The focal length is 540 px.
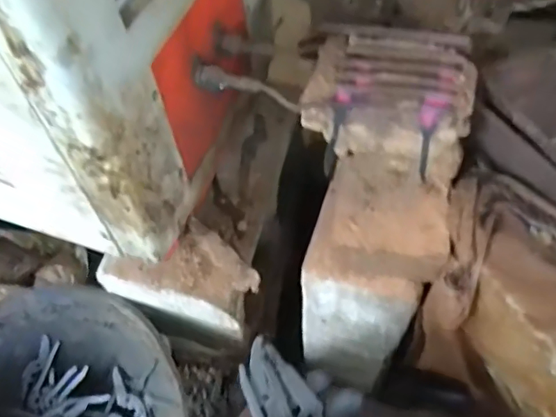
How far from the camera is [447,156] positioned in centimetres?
54.8

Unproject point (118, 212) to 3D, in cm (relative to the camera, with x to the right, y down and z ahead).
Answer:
(-15.8, 0.4, 53.5)

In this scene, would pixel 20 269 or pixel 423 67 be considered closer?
pixel 423 67

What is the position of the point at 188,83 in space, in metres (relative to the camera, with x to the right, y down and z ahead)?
(-0.095, -0.134, 0.576)

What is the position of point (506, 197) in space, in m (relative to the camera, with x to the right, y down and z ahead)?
(0.229, -0.011, 0.541)

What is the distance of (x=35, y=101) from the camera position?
0.424 meters

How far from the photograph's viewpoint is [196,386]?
37.26 inches

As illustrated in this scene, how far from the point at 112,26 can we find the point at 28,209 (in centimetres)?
105.2

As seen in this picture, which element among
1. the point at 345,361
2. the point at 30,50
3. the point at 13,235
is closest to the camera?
the point at 30,50

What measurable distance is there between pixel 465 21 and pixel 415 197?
330mm

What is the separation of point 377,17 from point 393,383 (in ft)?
1.805

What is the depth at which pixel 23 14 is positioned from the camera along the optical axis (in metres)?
0.351

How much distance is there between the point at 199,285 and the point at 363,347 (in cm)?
22.1

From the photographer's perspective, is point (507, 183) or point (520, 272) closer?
point (520, 272)

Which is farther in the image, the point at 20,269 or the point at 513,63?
the point at 20,269

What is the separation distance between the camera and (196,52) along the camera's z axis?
571 millimetres

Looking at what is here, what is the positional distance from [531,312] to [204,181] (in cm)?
39.0

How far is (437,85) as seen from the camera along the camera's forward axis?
1.794 feet

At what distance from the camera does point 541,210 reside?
527mm

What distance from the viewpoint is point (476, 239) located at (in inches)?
20.01

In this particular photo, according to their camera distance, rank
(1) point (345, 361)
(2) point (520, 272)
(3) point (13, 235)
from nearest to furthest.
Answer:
(2) point (520, 272) → (1) point (345, 361) → (3) point (13, 235)

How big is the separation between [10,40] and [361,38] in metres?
0.363

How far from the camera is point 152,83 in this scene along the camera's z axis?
0.499 metres
